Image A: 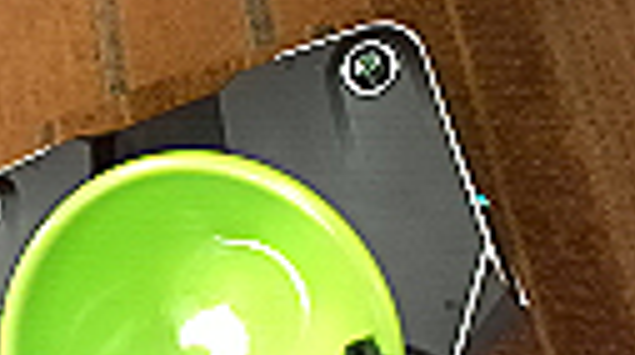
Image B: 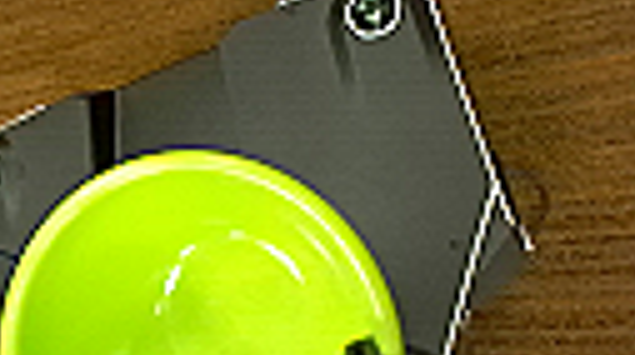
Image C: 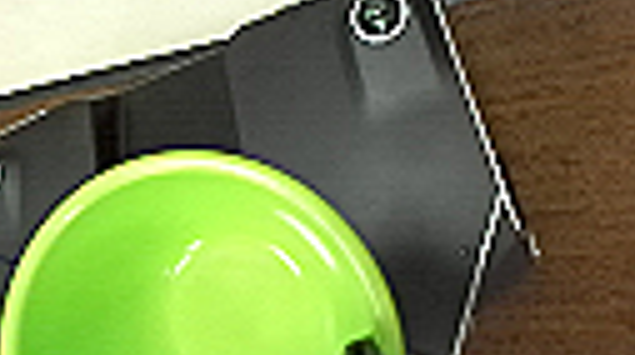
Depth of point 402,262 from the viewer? Around 15.3in.
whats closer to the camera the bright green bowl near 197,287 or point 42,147 The bright green bowl near 197,287.
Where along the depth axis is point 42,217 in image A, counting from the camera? Its depth is about 22.6in.
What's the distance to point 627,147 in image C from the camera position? Estimated at 23.2in.
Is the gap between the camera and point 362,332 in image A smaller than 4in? no
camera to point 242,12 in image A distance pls I'd say 31.2in.
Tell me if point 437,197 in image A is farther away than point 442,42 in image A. no
